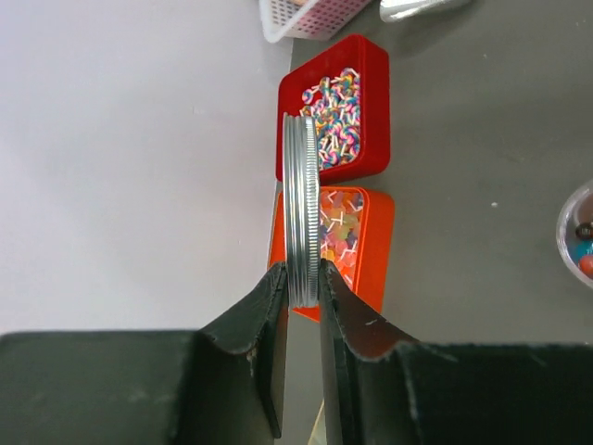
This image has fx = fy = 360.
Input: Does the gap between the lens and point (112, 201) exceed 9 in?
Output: Yes.
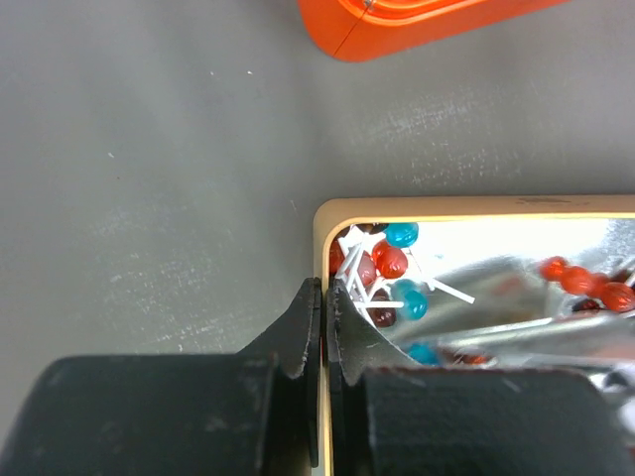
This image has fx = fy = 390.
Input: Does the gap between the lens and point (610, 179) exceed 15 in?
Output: No.
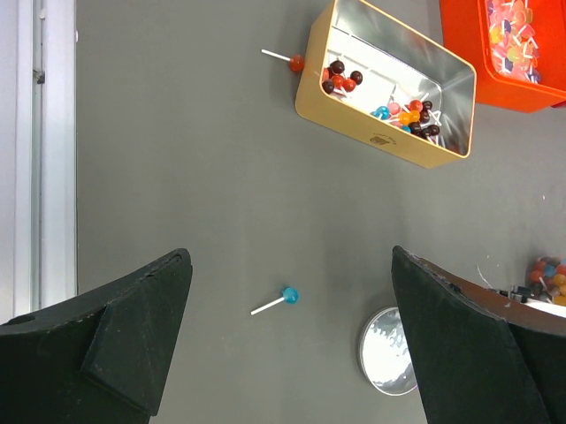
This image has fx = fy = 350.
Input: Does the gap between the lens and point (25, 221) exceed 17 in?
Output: No.
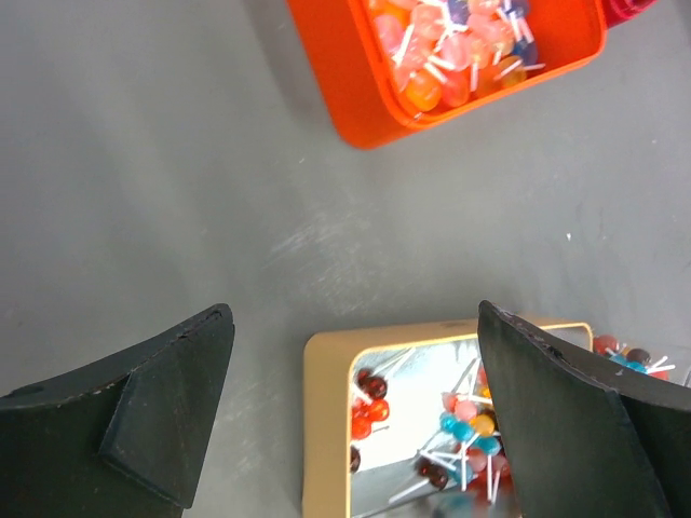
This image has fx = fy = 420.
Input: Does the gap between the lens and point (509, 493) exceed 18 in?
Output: No.
